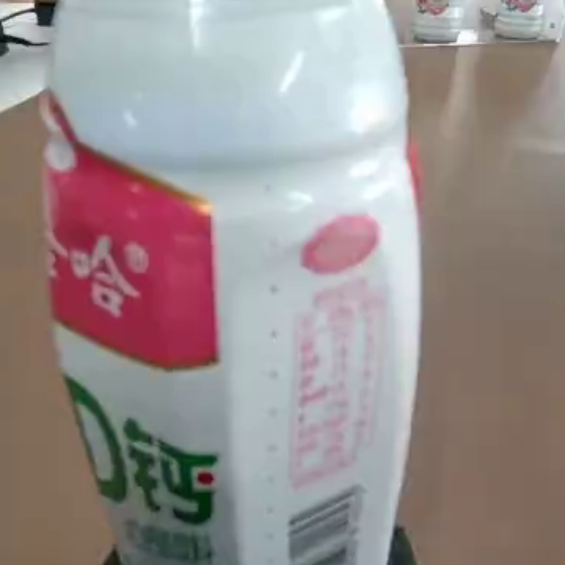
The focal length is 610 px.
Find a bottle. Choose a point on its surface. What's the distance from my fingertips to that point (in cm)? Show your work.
Where the fingertips would meet: at (268, 551), depth ≈ 15.6 cm
Bottle: at (233, 250), depth ≈ 6.9 cm
Forward = object depth - fingertip depth = 6.9 - 15.6 = -8.7 cm
Right of the fingertips ≈ 0.1 cm
Down from the fingertips ≈ -6.2 cm
Straight-line distance = sqrt(forward^2 + right^2 + down^2) = sqrt((-8.7)^2 + 0.1^2 + (-6.2)^2) = 10.7 cm
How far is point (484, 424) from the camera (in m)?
0.257
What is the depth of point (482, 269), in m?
0.354
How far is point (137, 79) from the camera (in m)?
0.065
